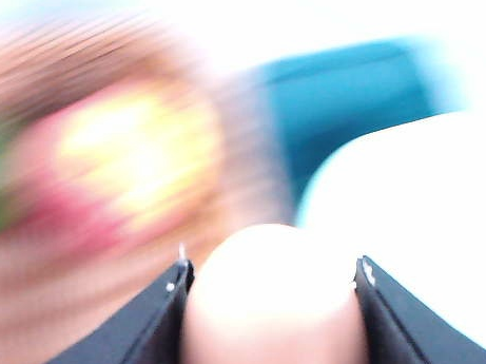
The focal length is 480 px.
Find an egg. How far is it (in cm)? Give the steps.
Position in the image: (274, 322)
Opposite edges: (185, 318), (362, 318)
Size in the image = 362 - 185 = 177 px
Real size ≈ 3.9 cm
Depth = focal length × real size / size in the image = 480 × 3.9 / 177 = 10.6 cm
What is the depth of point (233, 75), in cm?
32.0
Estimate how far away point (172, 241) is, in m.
0.254
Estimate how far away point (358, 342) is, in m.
0.104
